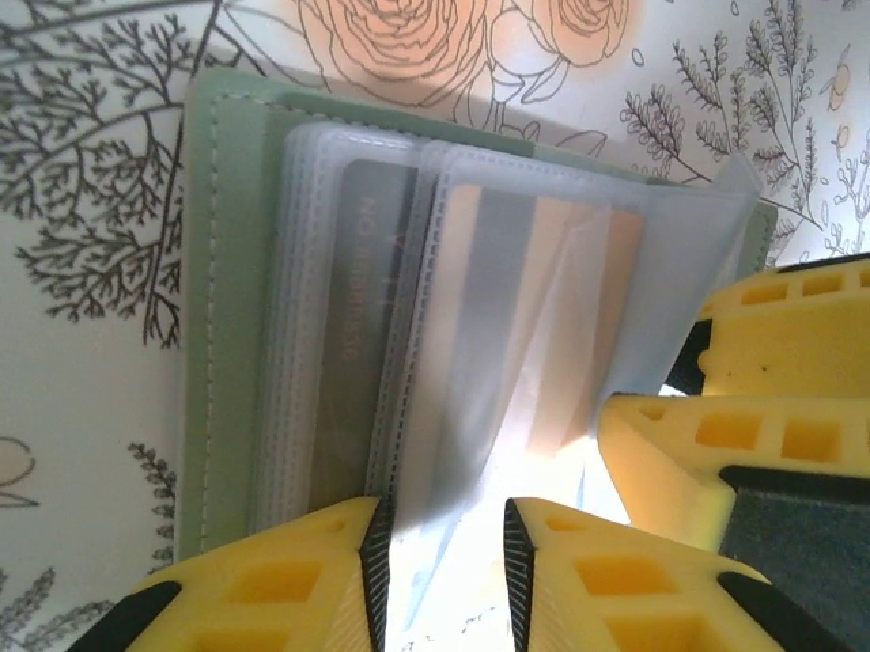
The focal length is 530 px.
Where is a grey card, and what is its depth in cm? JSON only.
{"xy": [375, 190], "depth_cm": 8.1}
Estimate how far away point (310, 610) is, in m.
0.058
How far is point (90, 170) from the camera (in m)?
0.067
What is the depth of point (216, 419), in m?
0.083
